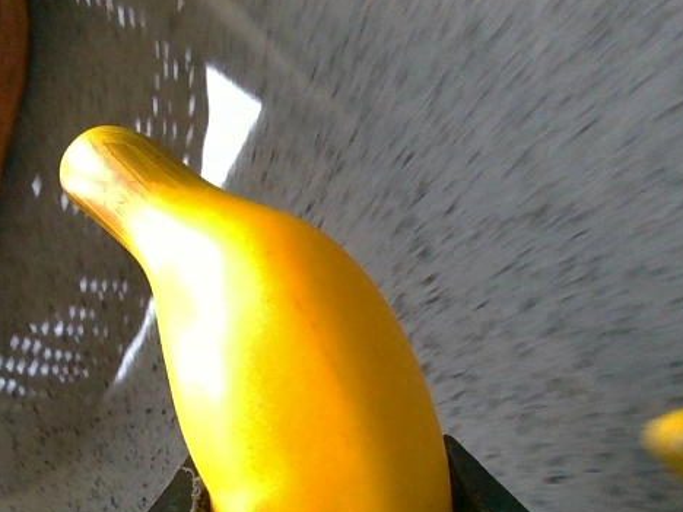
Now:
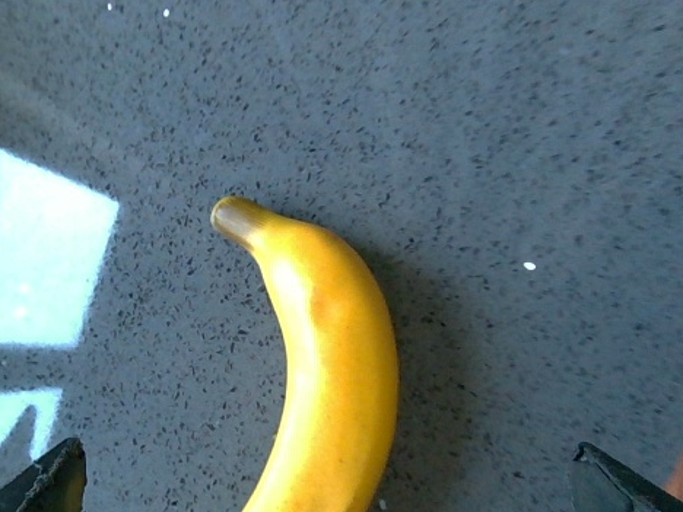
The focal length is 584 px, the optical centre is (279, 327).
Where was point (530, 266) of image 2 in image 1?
out of view
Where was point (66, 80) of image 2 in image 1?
[393, 69]
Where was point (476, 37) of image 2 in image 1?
out of view
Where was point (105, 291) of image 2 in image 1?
hidden
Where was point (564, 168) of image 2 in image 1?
out of view
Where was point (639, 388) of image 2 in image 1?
out of view
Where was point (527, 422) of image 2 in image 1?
out of view
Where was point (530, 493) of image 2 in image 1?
out of view
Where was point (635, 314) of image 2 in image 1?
out of view
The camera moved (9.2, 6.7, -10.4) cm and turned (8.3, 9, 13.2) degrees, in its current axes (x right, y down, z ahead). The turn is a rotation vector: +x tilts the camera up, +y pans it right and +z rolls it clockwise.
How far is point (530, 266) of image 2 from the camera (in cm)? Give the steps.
Same point in image 1: out of view, so can't triangulate
Depth ≈ 21.4 cm
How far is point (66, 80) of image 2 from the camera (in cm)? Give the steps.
Same point in image 1: (393, 69)
Lens distortion: small
Corrected for the turn = (393, 69) rotated by (-8.3, -9, -13.2) degrees = (249, 159)
Disparity in x = 249 - 66 = 183 px
Pixels from centre = 249 - 279 = -30 px
Depth = (focal length * move right - pixels from centre * move ahead) / disparity = (584 * 9.2 - (-30) * (-10.4)) / 183 = (5372.8 - 312) / 183 = 5060.8 / 183 = 27.7 cm
